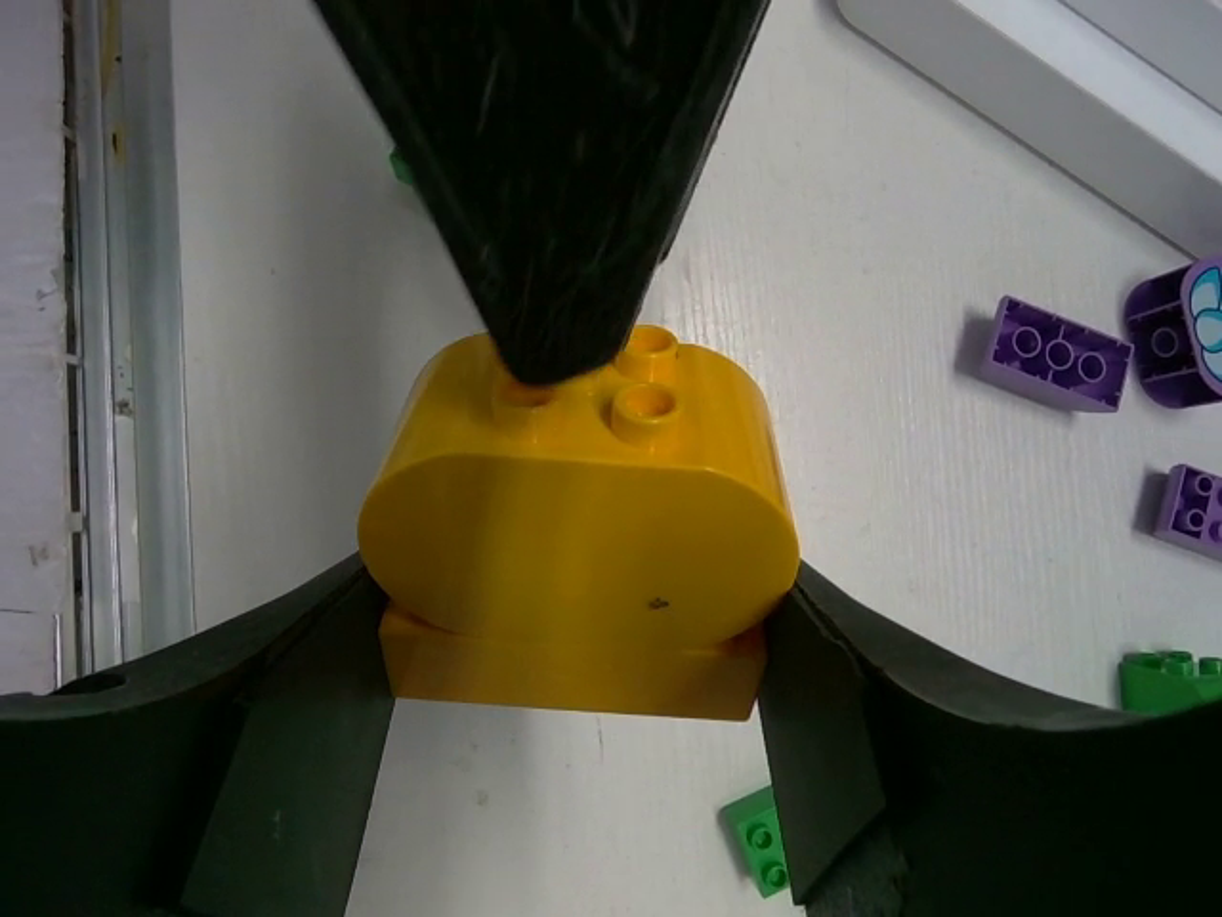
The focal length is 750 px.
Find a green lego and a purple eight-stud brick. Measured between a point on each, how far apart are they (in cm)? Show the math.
Green lego: at (753, 822), depth ≈ 29.5 cm
Purple eight-stud brick: at (1054, 362), depth ≈ 32.9 cm
Gap across the image ≈ 23.4 cm
Depth gap = 32.9 - 29.5 = 3.4 cm
Distance = sqrt(gap across the image^2 + depth gap^2) = sqrt(23.4^2 + 3.4^2) = 23.6 cm
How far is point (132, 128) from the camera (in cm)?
30.9
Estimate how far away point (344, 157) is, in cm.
31.2
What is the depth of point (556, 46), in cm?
6.9
